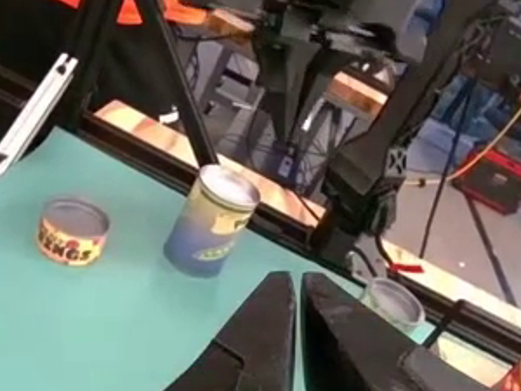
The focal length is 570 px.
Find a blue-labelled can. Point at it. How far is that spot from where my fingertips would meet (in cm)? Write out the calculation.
Where the fingertips would meet: pixel (309, 304), depth ≈ 10.9 cm
Blue-labelled can: pixel (224, 198), depth ≈ 55.2 cm
Ahead = object depth - fingertip depth = 55.2 - 10.9 = 44.3 cm
Right of the fingertips ≈ -3.9 cm
Down from the fingertips ≈ -2.7 cm
Total distance = √(ahead² + right² + down²) = √(44.3² + (-3.9)² + (-2.7)²) = 44.6 cm
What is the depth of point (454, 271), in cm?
297.1
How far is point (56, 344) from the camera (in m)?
0.438
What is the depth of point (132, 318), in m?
0.498
